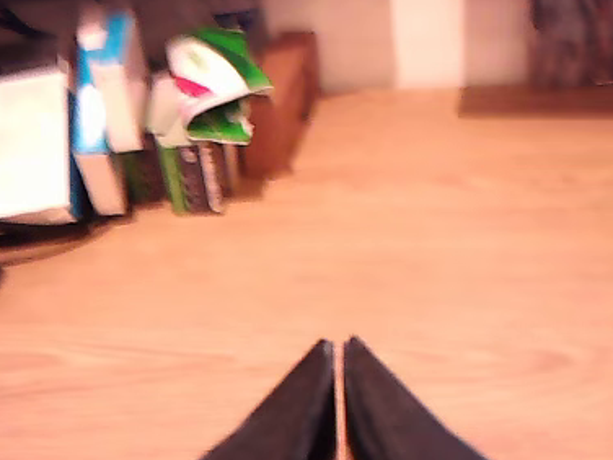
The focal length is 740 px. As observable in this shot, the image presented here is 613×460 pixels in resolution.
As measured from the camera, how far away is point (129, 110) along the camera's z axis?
41.9 centimetres

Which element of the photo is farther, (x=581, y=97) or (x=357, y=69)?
(x=357, y=69)

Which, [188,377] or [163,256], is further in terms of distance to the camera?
[163,256]

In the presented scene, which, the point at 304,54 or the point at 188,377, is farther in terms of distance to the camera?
the point at 304,54

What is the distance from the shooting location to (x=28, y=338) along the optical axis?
14.52 inches

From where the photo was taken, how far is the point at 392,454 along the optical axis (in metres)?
0.090

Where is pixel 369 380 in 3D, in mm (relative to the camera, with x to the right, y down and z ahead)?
(9, 23, 112)

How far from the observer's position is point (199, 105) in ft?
1.395

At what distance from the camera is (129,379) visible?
0.336m

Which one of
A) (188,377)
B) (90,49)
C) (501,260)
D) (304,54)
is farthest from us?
(304,54)

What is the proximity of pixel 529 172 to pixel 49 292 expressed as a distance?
0.294 m

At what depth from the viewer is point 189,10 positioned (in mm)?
567

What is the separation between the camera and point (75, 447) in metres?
0.305

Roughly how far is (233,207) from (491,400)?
0.710 feet

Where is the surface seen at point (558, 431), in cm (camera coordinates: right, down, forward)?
(9.7, 7.8, 28.6)

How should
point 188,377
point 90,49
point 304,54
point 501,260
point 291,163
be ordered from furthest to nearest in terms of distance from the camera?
point 304,54
point 291,163
point 90,49
point 501,260
point 188,377

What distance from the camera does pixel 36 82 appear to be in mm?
478

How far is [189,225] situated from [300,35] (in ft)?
0.715

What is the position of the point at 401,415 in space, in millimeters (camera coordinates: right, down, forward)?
(13, 25, 100)

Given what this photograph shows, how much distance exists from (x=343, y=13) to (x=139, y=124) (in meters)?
0.225

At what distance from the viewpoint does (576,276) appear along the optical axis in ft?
1.205

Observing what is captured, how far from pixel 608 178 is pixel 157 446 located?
30.8cm

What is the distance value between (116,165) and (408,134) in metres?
0.210
